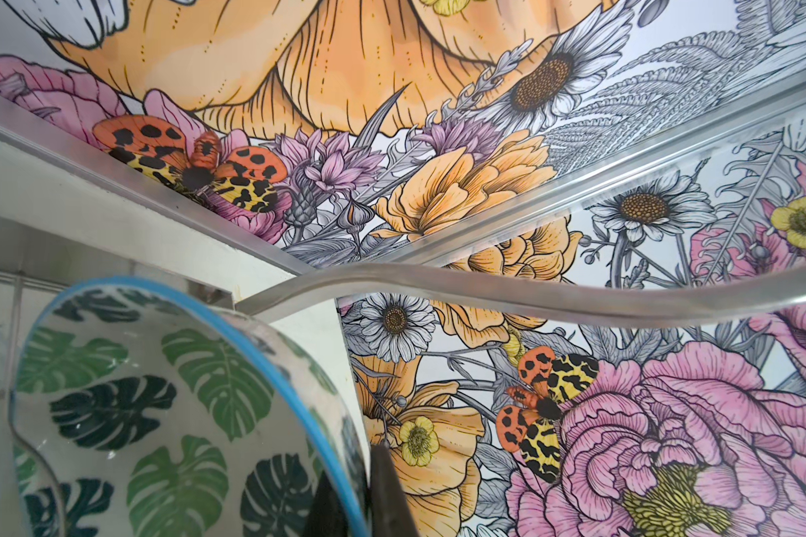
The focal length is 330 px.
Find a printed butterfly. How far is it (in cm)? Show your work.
Location: (557, 377)
Opposite edges: (523, 457), (561, 357)
Apparent size = √((561 − 523)² + (457 − 357)²) = 107 px
True size ≈ 13.2 cm
Depth = focal length × true size ÷ apparent size = 330 × 13.2 ÷ 107 = 40.7 cm
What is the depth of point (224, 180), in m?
0.292
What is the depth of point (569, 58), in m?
0.275
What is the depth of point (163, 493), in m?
0.125
